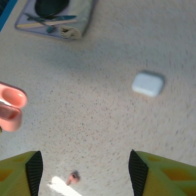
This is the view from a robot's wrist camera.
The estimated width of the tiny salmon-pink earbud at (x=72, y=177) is 2.9 cm.
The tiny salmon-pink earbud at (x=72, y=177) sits 34.2 cm from the camera.
